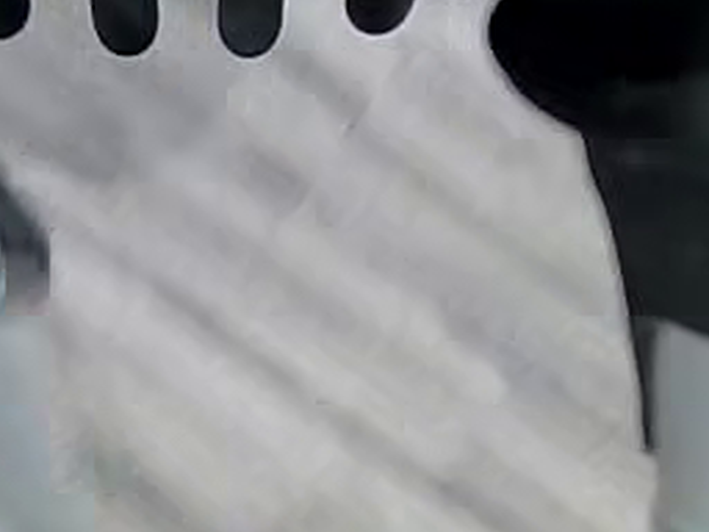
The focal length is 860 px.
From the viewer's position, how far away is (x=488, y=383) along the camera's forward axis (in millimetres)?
619

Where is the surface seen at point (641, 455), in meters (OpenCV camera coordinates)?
(0.202, 0.136, 0.662)

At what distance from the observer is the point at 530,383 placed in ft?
2.061

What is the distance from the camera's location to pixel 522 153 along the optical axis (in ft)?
1.997

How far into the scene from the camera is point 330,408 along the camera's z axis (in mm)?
590

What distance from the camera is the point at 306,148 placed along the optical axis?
1.861 feet

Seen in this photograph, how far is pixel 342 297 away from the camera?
58.4 centimetres

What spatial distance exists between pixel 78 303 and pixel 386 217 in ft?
0.690

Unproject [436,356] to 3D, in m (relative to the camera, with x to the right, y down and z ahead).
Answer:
(0.054, 0.061, 0.606)

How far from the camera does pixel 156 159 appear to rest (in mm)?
541

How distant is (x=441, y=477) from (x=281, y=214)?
21.6 centimetres

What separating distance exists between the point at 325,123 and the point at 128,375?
20.9 cm

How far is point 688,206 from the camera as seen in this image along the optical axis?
0.079 meters

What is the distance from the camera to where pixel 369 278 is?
588 millimetres

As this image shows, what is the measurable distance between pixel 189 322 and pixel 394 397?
150mm

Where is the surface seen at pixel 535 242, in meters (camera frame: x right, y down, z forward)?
(0.122, -0.017, 0.617)
